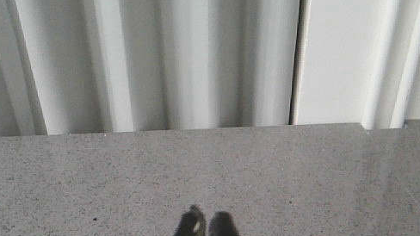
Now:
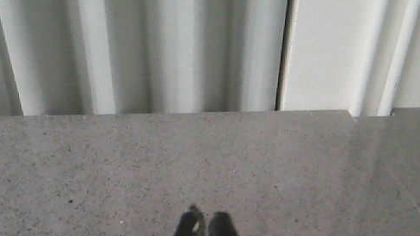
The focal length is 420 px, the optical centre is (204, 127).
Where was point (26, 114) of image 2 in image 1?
[50, 133]
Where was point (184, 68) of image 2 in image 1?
[199, 86]
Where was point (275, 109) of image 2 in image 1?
[289, 123]
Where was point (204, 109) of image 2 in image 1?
[219, 125]
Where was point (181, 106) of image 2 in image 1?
[196, 122]
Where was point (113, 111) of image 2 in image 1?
[132, 129]
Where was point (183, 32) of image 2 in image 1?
[198, 52]
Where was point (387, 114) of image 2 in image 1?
[400, 126]
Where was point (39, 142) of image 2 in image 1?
[63, 161]
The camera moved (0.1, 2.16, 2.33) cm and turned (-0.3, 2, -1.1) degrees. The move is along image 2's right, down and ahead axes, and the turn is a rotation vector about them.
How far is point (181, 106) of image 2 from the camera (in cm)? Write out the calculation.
In image 1: (196, 122)
Lens distortion: small
With the camera's turn undone = (196, 122) rotated by (0.3, -2, 1.1) degrees = (181, 119)
Parallax in y = 119 - 106 = 13 px
Pixels from centre = 119 - 127 = -8 px
Depth = (focal length × move down - pixels from centre × move ahead) / parallax = (420 × 2.16 - (-8) × 2.33) / 13 = (907.2 - (-18.64)) / 13 = 925.84 / 13 = 71.2 cm
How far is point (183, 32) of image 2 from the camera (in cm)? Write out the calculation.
In image 1: (198, 52)
Lens distortion: small
With the camera's turn undone = (198, 52) rotated by (0.3, -2, 1.1) degrees = (185, 49)
Parallax in y = 49 - 32 = 17 px
Pixels from centre = 49 - 127 = -78 px
Depth = (focal length × move down - pixels from centre × move ahead) / parallax = (420 × 2.16 - (-78) × 2.33) / 17 = (907.2 - (-181.74)) / 17 = 1088.94 / 17 = 64.1 cm
